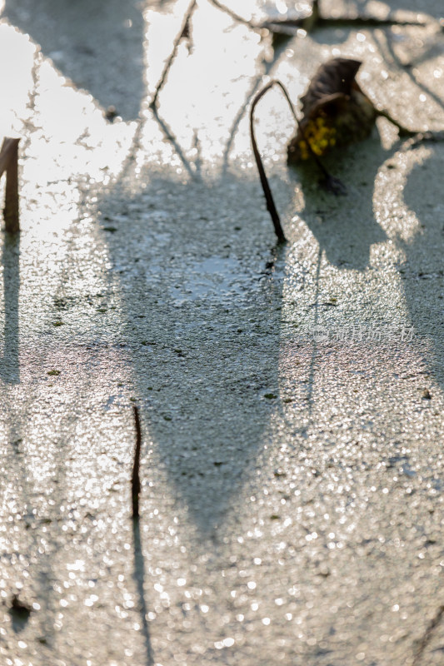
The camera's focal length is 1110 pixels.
How far off is the curved dry stem at (261, 168) from whoever took this picture? I need it in m. -> 1.53
which one is more distant the broken stem in water at (136, 465) or the withered lotus leaf -> withered lotus leaf
Identify whichever of the point at (62, 172) and the point at (439, 306) lies farther from the camera. -> point at (62, 172)
Camera-to-point at (307, 496) range? I need it in m. -> 1.19
Is the point at (198, 395) less than 3 m out from the lens? Return a boolean. -> True
